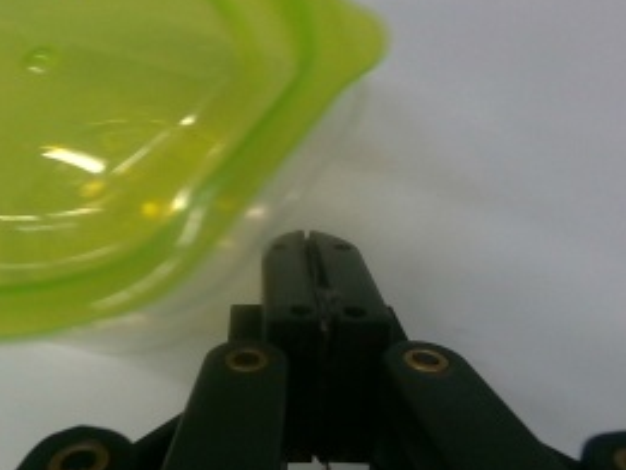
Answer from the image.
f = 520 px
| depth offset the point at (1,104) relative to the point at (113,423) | 5 cm. |
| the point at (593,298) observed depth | 13 cm. |
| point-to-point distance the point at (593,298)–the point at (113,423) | 12 cm. |
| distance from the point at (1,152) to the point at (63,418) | 8 cm. |
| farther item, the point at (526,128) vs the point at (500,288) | The point at (526,128). |
